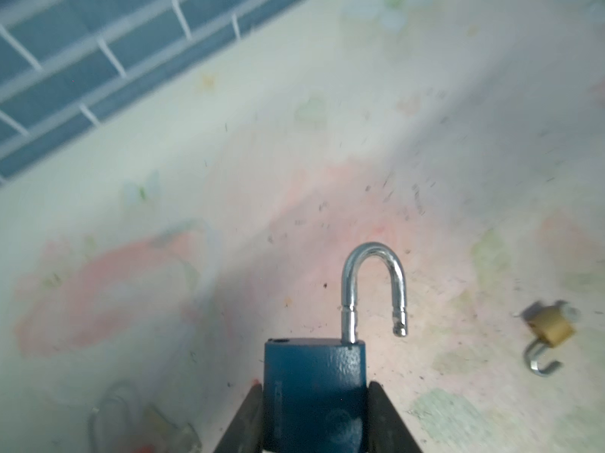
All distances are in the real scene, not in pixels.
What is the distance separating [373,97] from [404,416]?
281mm

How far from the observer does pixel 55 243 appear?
26.4cm

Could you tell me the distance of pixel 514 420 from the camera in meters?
0.155

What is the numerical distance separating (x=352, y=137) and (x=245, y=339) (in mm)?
206

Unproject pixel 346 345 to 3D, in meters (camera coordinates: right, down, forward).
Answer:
(0.016, 0.040, 0.087)

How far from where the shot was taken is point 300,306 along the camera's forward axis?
205 millimetres

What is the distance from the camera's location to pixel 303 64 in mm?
320

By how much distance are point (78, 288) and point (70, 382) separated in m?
0.075

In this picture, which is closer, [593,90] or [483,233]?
[483,233]

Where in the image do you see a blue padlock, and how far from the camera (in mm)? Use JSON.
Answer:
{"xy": [314, 384], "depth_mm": 84}

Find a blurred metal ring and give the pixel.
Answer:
[118,412]

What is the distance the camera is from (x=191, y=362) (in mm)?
199

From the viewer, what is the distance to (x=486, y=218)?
0.703 ft

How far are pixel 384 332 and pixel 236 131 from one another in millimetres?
242

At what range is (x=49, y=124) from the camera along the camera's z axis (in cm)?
32.4

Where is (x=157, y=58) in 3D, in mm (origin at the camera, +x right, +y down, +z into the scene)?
(-180, -195, 346)

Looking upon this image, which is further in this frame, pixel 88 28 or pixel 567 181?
pixel 88 28

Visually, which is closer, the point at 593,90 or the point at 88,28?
the point at 593,90

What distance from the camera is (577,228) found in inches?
7.90
